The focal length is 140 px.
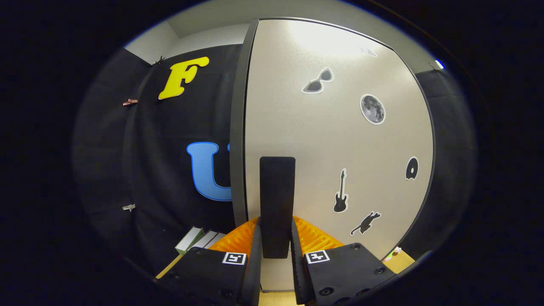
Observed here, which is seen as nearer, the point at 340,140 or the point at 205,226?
the point at 340,140

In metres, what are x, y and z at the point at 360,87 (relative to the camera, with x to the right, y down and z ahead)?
(0.116, -0.112, 0.141)

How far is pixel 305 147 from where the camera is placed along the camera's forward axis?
6.03 inches

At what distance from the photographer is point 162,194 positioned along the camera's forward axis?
520mm

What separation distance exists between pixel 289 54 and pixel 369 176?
0.723 ft

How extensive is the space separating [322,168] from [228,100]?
55.4 cm

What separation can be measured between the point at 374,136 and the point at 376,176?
6.2 centimetres

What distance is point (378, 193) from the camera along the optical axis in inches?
6.04

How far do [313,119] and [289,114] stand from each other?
0.090ft

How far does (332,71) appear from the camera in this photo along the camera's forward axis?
141 millimetres

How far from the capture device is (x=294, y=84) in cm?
14.7

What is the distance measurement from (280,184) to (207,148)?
529 millimetres

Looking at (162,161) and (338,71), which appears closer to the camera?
(338,71)

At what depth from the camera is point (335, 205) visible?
0.518 feet

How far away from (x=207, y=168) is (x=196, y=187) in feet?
0.407

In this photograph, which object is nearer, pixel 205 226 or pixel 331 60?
pixel 331 60

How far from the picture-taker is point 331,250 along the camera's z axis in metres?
0.063

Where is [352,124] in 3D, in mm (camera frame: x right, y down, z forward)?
(94, -48, 147)

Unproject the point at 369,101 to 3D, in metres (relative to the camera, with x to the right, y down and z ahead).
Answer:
(0.128, -0.089, 0.142)

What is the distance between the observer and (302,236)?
0.096 meters

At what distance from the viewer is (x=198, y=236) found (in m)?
0.330
